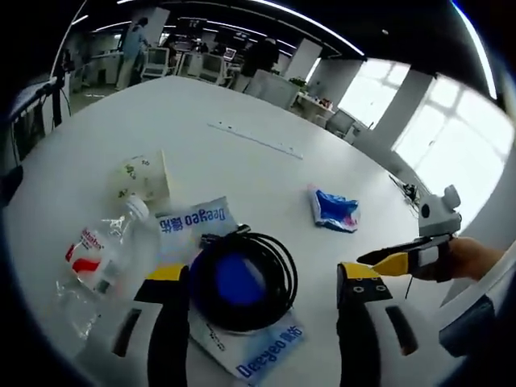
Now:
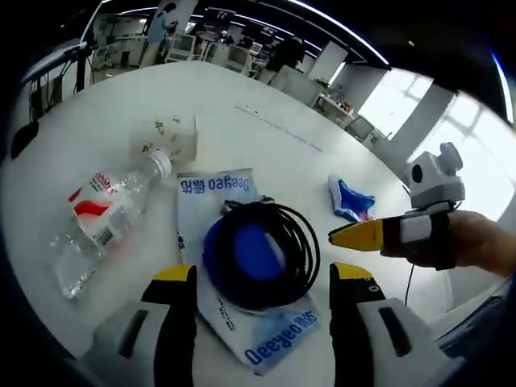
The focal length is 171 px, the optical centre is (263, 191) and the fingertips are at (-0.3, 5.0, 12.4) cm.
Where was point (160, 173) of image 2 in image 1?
[138, 218]
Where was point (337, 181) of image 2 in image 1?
[315, 191]
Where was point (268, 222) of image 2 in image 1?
[247, 250]
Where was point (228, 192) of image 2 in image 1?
[205, 225]
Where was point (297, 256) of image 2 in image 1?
[276, 278]
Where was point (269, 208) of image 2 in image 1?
[246, 237]
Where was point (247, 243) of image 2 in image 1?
[228, 272]
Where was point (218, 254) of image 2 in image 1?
[201, 287]
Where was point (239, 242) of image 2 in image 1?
[221, 272]
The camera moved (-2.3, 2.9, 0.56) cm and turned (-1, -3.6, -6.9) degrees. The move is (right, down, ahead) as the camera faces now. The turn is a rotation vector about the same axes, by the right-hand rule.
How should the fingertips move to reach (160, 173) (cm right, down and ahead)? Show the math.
In image 1: (138, 218)
Lens distortion: too large to triangulate
Depth by eye: about 14.8 cm
Right of the camera: about -10.4 cm
Down from the camera: about -1.8 cm
Offset = (right, down, depth) - fingertips = (-10.4, -1.8, 14.8) - (-0.3, 5.0, 12.4) = (-10.1, -6.8, 2.4) cm
If I closed now, would that point be between the fingertips? no
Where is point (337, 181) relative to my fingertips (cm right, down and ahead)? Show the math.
In image 1: (315, 191)
Lens distortion: too large to triangulate
Depth by eye: about 30.8 cm
Right of the camera: about 14.3 cm
Down from the camera: about -2.1 cm
Offset = (right, down, depth) - fingertips = (14.3, -2.1, 30.8) - (-0.3, 5.0, 12.4) = (14.6, -7.1, 18.4) cm
If I closed now, would that point be between the fingertips? no
